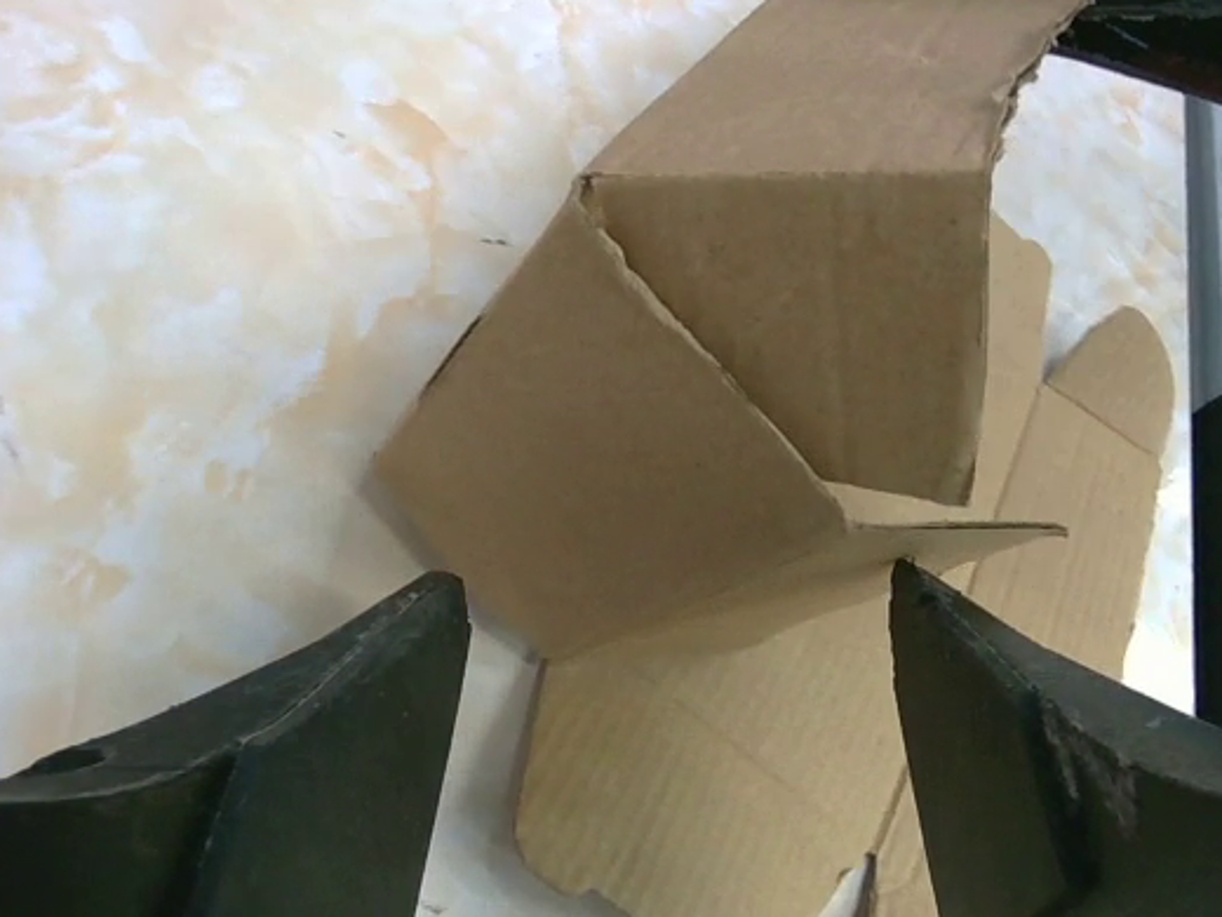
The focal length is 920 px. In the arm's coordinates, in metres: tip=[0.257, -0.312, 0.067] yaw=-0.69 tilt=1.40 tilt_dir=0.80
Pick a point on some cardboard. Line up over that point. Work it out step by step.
Cardboard: pixel (741, 325)
Spot straight below the gripper: (673, 592)
Error right in the image ~ -0.014 m, after correcting for the viewing angle (in raw pixels, the point is right of the landing spot)
Error up in the image ~ 0.012 m
Image right, in the arm's axes = (cos(yaw), sin(yaw)) = (cos(-0.69), sin(-0.69)) = (0.771, -0.637)
Image up, in the arm's axes = (-sin(yaw), cos(yaw)) = (0.637, 0.771)
Move = error right * image right + error up * image up = -0.014 * (0.771, -0.637) + 0.012 * (0.637, 0.771) = (-0.003, 0.018) m
New position = tip + move = (0.257, -0.312) + (-0.003, 0.018) = (0.254, -0.294) m
Length of the move = sqrt((-0.003)**2 + 0.018**2) = 0.018 m
Lined up before moving (within 0.02 m)? 0.018 < 0.02, so yes
